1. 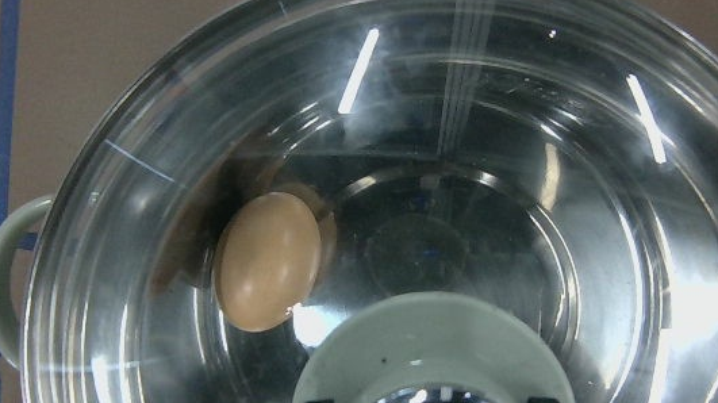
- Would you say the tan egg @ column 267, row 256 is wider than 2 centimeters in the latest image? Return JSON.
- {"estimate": true}
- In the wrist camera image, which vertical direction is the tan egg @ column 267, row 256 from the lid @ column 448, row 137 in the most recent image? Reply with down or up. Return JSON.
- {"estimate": "down"}
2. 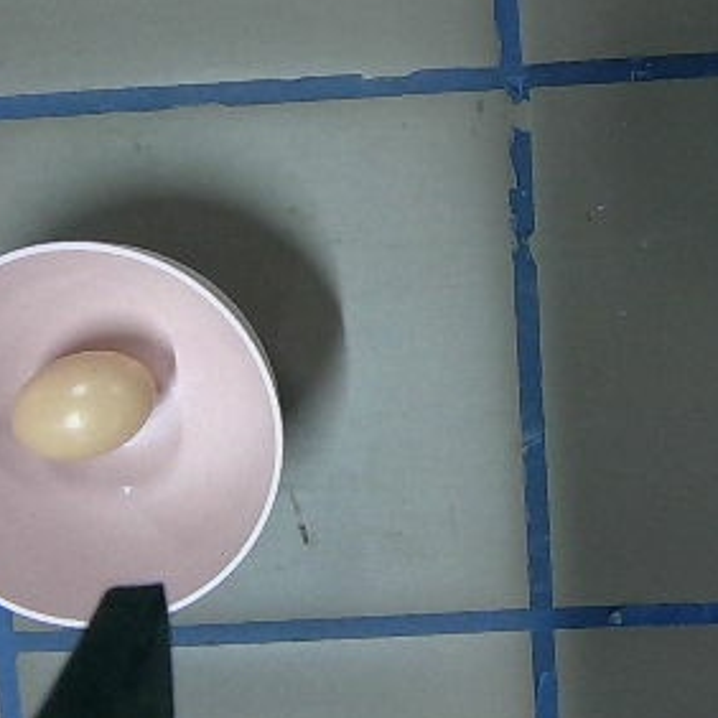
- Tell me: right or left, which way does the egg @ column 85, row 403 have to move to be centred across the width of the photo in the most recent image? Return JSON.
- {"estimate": "right"}
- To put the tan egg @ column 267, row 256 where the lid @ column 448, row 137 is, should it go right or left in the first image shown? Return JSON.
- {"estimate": "right"}
